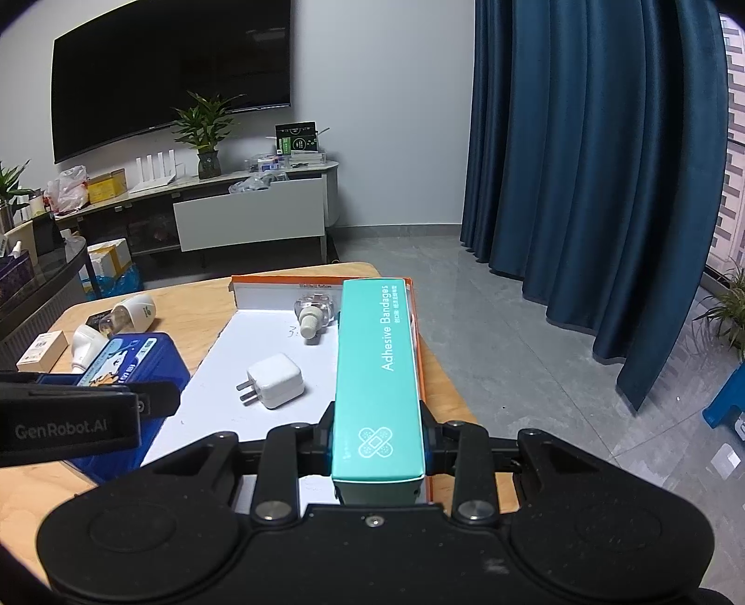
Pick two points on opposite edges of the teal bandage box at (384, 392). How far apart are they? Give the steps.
Physical size ≈ 2.8 cm
Opposite edges: (335, 392), (419, 392)
Size in pixels = 419 - 335 = 84 px
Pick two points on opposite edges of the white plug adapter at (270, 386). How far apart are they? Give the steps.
Physical size ≈ 4.3 cm
Opposite edges: (258, 361), (280, 405)
Size in pixels = √((280 - 258)² + (405 - 361)²) = 49 px
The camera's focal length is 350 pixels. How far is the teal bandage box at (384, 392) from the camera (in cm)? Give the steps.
Distance from the camera = focal length × physical size / size in pixels = 350 × 2.8 / 84 = 11.7 cm
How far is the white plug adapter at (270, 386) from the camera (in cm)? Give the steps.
Distance from the camera = focal length × physical size / size in pixels = 350 × 4.3 / 49 = 30.7 cm
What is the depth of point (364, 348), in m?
0.13
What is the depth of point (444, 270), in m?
1.53
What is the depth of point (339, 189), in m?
1.70
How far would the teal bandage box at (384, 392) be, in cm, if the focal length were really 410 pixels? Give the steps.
Distance from the camera = focal length × physical size / size in pixels = 410 × 2.8 / 84 = 13.7 cm
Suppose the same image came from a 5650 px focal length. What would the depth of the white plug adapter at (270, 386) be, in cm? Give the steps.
Distance from the camera = focal length × physical size / size in pixels = 5650 × 4.3 / 49 = 495.8 cm
